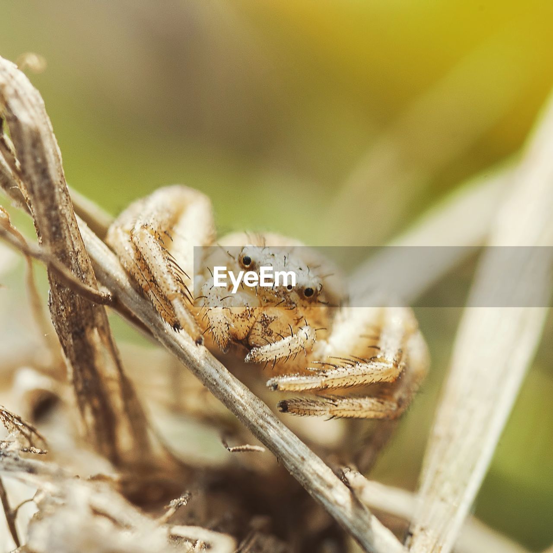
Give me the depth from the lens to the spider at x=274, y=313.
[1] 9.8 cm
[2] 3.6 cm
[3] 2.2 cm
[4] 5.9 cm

3

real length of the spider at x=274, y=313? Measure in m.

0.010 m

